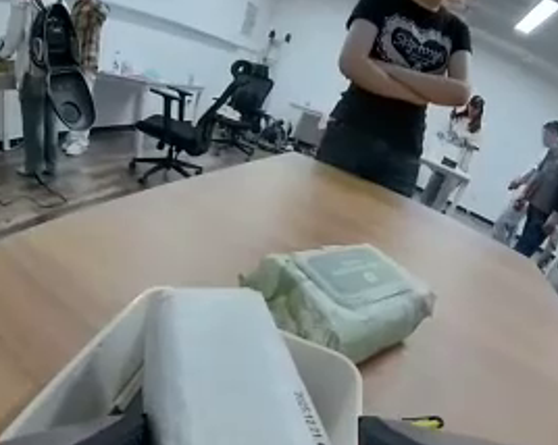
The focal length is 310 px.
Question: When you look at this photo, can you tell me which of the two, point <479, 53> or the person at <400, 48>, is positioned farther away from the camera that took it?
Answer: point <479, 53>

Question: Estimate the camera's range to point <388, 202>.
Answer: 3 feet

Question: how far is point <388, 202> from point <209, 11> in real life
Answer: 16 feet

